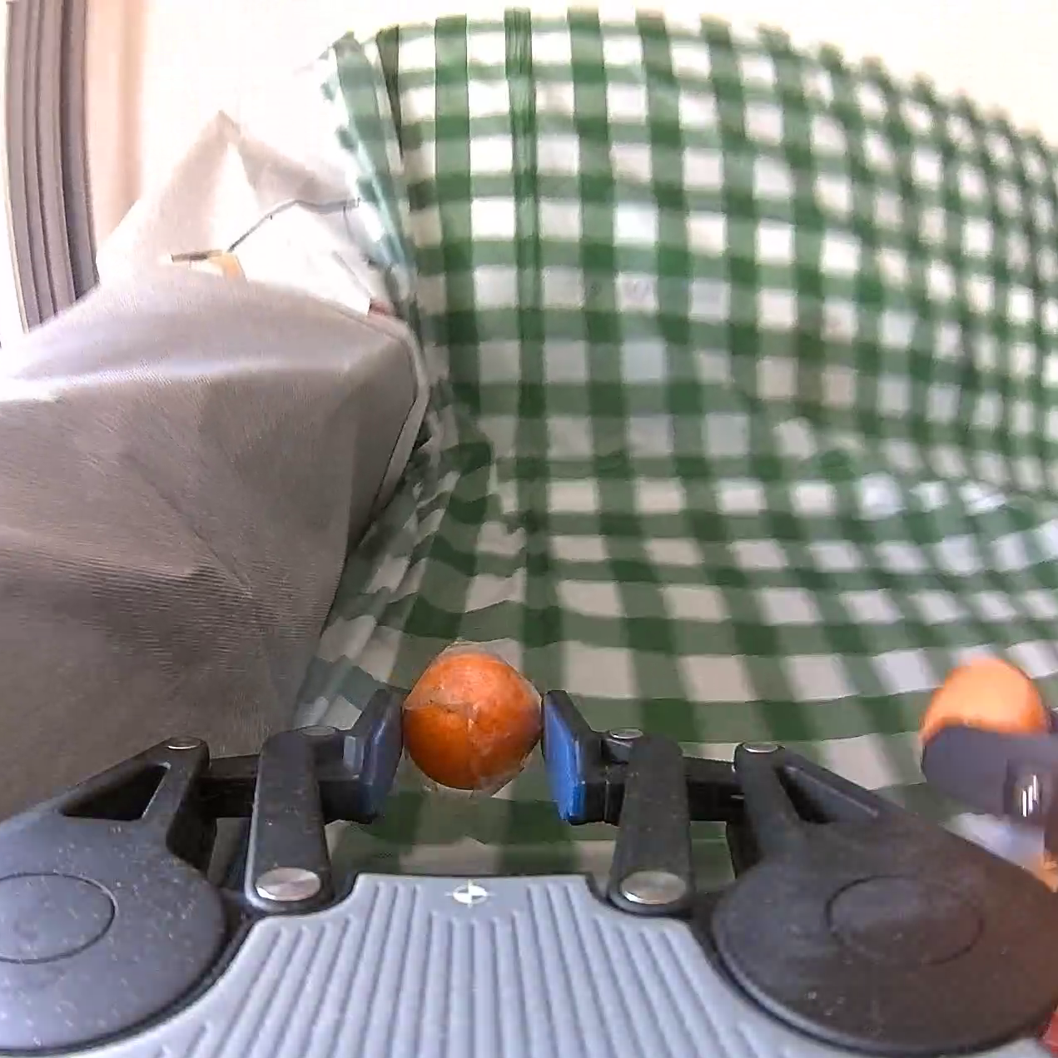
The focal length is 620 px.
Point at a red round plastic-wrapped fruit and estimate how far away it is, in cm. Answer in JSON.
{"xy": [471, 712], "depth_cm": 13.2}
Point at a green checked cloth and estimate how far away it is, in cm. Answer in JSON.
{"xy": [794, 355], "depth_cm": 43.9}
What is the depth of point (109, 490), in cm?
14.4
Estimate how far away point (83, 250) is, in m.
0.63
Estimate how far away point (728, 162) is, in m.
0.40
